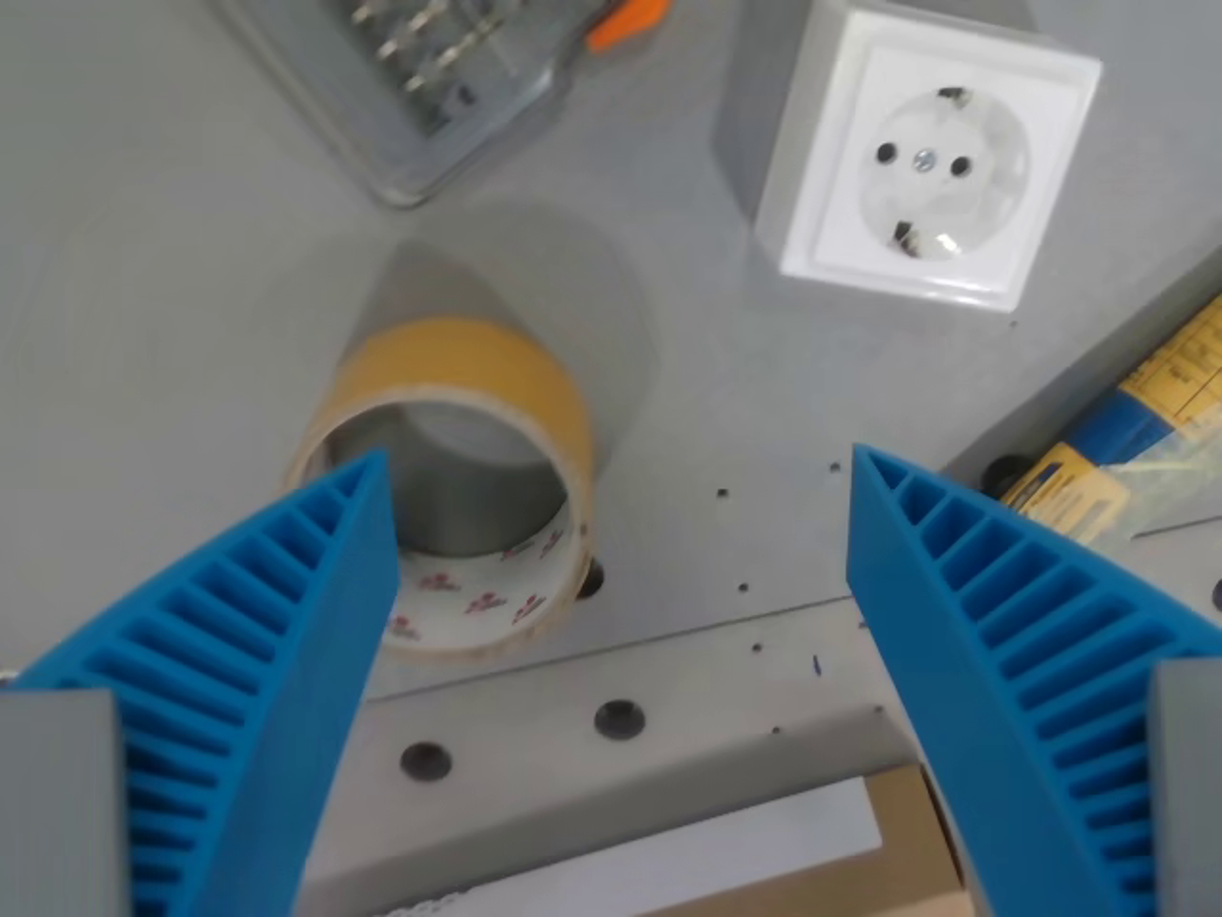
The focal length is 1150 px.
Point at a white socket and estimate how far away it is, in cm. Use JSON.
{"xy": [930, 125], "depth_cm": 28.3}
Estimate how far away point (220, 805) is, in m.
0.094
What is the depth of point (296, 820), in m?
0.114
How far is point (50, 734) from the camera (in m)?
0.088
